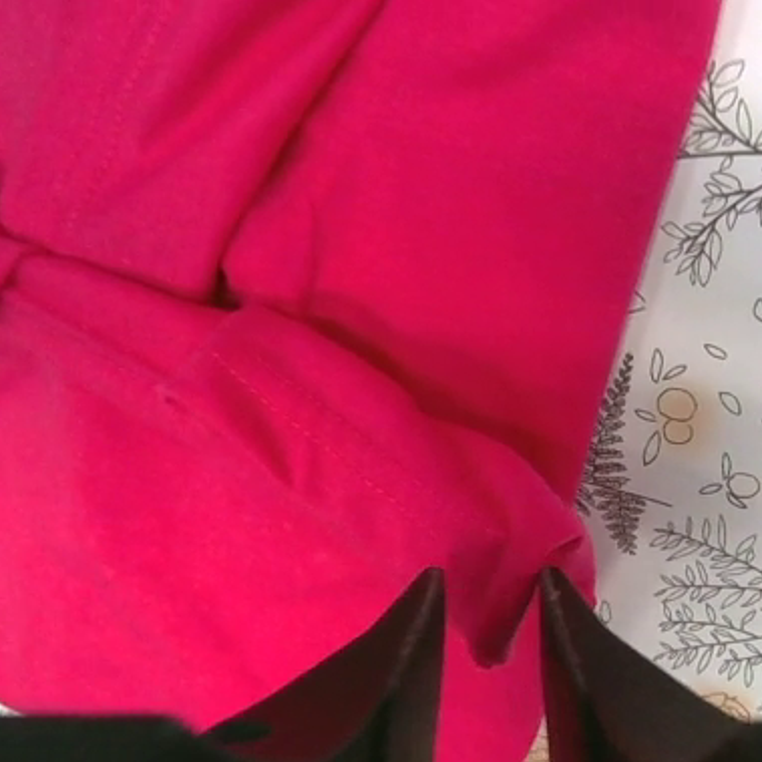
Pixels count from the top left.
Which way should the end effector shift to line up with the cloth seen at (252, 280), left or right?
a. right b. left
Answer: b. left
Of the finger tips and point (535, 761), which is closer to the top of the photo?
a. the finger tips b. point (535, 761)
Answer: a. the finger tips
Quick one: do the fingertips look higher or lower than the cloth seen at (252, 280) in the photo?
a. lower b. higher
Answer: a. lower
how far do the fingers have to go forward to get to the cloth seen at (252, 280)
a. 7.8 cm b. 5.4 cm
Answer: a. 7.8 cm
